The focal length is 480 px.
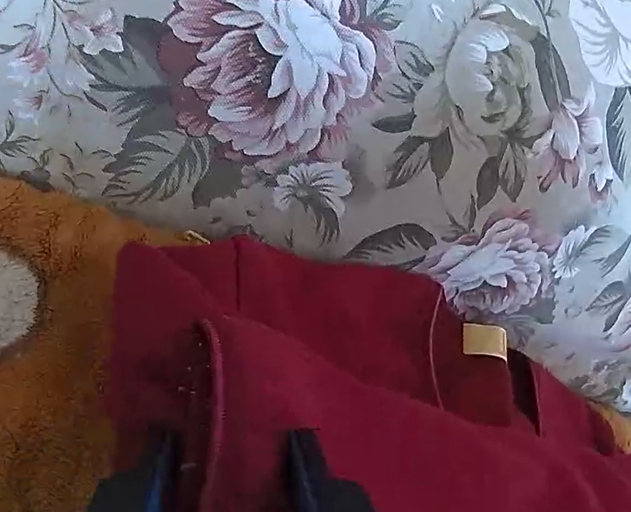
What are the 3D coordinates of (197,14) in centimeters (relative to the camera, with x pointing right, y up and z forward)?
(-3.8, 9.0, 15.5)

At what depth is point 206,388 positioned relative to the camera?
113 millimetres

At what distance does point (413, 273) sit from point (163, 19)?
0.536ft

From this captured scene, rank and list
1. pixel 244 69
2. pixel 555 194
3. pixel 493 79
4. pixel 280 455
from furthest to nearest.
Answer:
pixel 555 194 → pixel 493 79 → pixel 244 69 → pixel 280 455

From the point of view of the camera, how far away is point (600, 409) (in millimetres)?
339

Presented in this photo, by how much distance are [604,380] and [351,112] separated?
1.000ft

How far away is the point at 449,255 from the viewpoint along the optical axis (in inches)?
9.24

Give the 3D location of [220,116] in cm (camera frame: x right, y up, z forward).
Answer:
(-3.5, 5.5, 17.7)

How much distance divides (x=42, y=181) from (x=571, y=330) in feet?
1.032

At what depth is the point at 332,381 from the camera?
145mm

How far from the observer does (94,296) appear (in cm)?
16.4

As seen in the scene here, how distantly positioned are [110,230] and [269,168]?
70mm

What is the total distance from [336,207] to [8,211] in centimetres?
13.7

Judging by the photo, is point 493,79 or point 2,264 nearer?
point 2,264

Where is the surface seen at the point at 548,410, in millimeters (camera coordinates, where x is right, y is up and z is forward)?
(151, -89, 264)

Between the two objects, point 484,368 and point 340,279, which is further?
point 484,368

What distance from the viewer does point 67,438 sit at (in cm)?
12.4

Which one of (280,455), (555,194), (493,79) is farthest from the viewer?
(555,194)

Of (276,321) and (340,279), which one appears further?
(340,279)

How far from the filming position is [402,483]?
13.8 cm

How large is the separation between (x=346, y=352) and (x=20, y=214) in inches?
5.71

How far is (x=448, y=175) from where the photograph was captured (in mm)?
209

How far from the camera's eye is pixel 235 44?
0.536 feet
